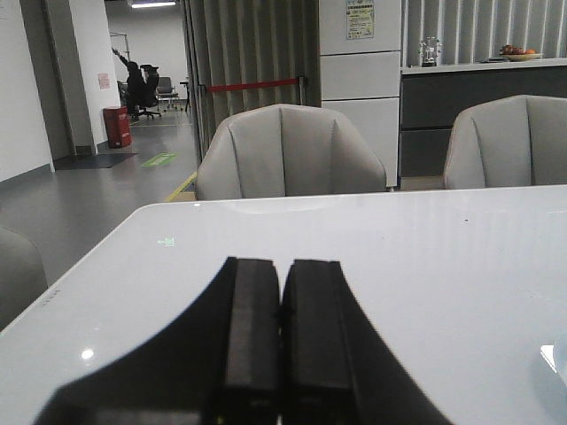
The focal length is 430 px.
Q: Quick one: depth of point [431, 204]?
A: About 83.0cm.
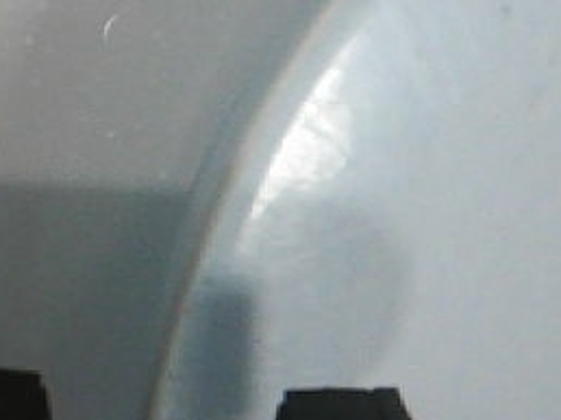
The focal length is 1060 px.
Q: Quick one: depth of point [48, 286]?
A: About 12.3cm.
